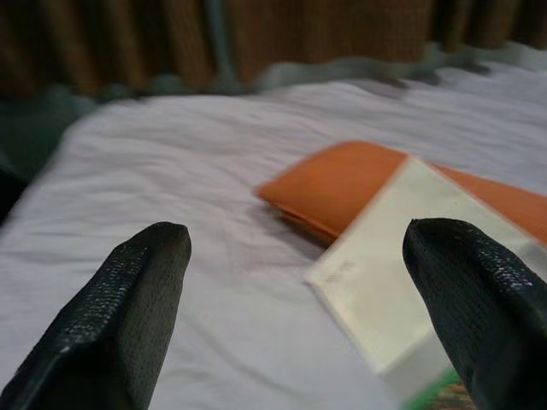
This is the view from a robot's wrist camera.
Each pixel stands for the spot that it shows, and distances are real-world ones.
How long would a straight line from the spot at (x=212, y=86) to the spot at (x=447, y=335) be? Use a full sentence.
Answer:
Measured point to point, the spot at (x=212, y=86) and the spot at (x=447, y=335) are 935 millimeters apart.
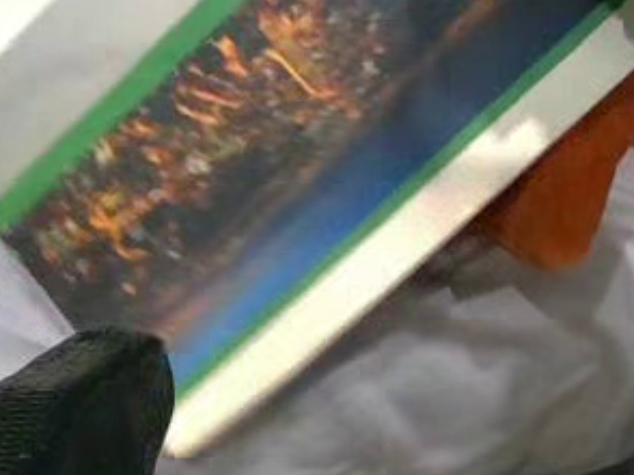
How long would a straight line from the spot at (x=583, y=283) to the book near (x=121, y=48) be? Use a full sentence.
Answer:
Measured point to point, the spot at (x=583, y=283) and the book near (x=121, y=48) are 189 millimeters apart.
